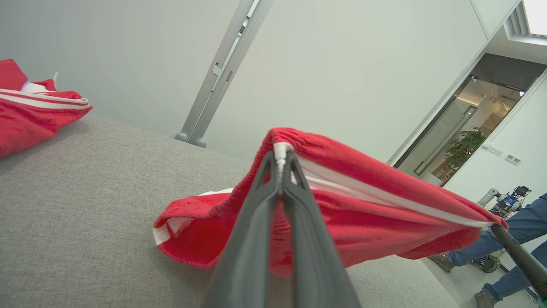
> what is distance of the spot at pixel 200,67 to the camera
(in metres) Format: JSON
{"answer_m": 0.636}
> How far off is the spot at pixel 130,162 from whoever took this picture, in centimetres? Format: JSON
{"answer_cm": 29.1}
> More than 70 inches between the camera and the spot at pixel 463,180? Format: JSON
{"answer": true}
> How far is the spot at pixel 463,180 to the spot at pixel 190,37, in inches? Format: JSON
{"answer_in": 169.5}
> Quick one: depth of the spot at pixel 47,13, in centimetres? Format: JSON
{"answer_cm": 46.3}
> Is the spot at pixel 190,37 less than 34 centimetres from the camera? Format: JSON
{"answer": false}
